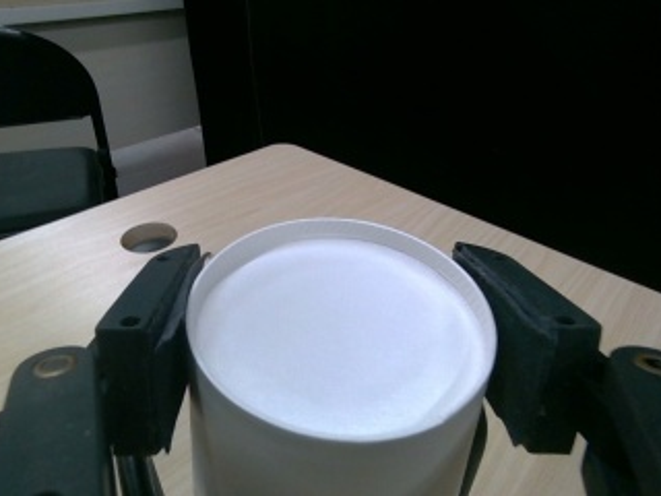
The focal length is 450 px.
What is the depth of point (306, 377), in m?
0.075
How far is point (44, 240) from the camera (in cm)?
39.8
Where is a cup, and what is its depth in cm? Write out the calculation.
Pixel: (341, 327)
Edges: (191, 357), (492, 357)
Apparent size = 492 - 191 = 301 px
True size ≈ 5.0 cm
Distance = focal length · true size / apparent size = 450 · 5.0 / 301 = 7.5 cm
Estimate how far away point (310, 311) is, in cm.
8.5
